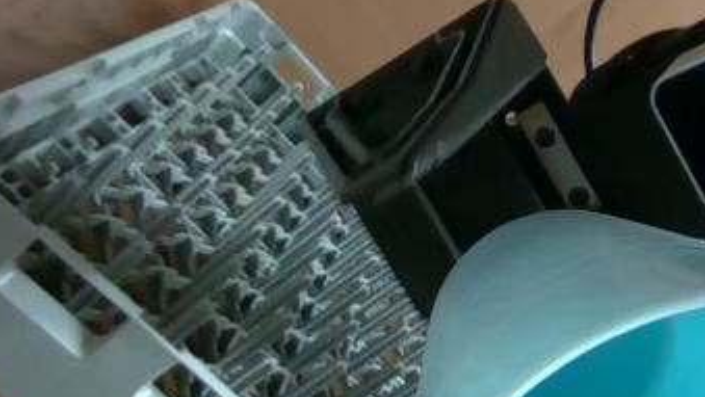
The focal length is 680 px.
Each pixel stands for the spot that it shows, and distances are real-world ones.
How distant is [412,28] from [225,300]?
498 millimetres

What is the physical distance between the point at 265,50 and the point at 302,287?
0.32 m

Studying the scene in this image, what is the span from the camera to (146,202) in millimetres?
551

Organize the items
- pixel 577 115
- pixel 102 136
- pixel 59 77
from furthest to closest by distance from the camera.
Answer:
pixel 102 136
pixel 59 77
pixel 577 115

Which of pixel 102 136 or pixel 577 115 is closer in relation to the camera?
pixel 577 115

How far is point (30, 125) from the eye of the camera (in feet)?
1.48

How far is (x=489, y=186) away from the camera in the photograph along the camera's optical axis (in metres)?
0.20

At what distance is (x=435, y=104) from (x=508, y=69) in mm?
21

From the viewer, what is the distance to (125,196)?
1.785 feet

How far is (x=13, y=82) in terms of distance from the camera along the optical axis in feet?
1.84

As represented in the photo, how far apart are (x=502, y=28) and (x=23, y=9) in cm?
58.2

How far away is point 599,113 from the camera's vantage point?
193 millimetres

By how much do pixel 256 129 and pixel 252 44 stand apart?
0.698ft

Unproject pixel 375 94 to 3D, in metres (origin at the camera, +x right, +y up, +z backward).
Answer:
(0.006, 0.027, -0.175)

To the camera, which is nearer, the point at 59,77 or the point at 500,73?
the point at 500,73

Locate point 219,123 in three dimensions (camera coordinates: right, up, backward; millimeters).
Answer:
(-137, 78, -723)

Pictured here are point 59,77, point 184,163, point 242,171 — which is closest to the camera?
point 59,77

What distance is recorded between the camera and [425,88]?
0.560 ft

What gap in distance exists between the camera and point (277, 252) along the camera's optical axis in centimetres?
64.6

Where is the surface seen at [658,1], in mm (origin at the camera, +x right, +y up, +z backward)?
(387, 251, -821)

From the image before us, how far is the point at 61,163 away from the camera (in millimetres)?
526

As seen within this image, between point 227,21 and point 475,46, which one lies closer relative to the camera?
point 475,46

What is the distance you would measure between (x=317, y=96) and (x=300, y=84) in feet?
0.22
